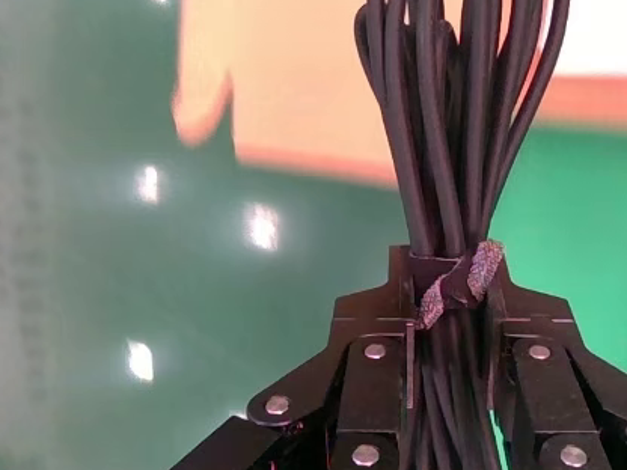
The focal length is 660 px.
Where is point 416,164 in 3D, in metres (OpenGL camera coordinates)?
(0.024, 0.016, -0.147)

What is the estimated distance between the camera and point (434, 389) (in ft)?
0.485

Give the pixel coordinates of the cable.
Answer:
(466, 82)

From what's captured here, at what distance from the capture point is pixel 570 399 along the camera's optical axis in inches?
3.99

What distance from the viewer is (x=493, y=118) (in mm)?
144

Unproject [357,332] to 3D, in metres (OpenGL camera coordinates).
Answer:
(0.009, -0.020, -0.131)

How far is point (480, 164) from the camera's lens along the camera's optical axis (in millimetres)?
143

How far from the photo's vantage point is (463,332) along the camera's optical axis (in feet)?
0.481

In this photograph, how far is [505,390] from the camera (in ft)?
0.404

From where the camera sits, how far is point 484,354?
0.145 m

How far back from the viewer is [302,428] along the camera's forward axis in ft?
0.346

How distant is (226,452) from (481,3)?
101 mm
